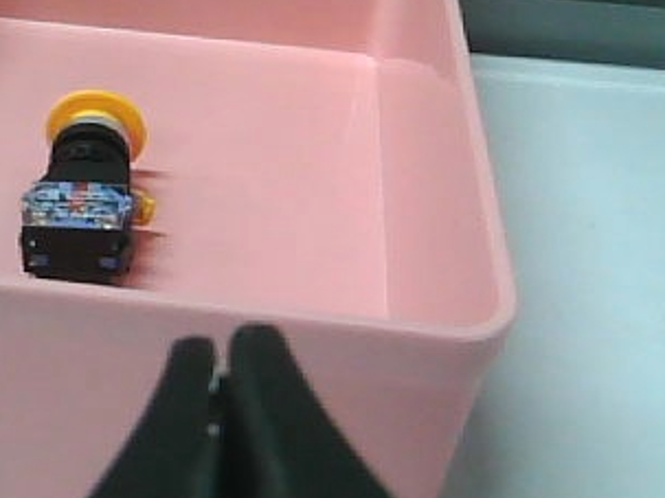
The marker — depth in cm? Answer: I don't see a marker.
What's nearer the camera in this picture, the button or the spot at pixel 18,29? Answer: The button
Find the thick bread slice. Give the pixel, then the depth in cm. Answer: I can't see the thick bread slice here.
Give the depth of the spot at pixel 198,417 relative to the camera. Measure in cm. Answer: About 9.4 cm
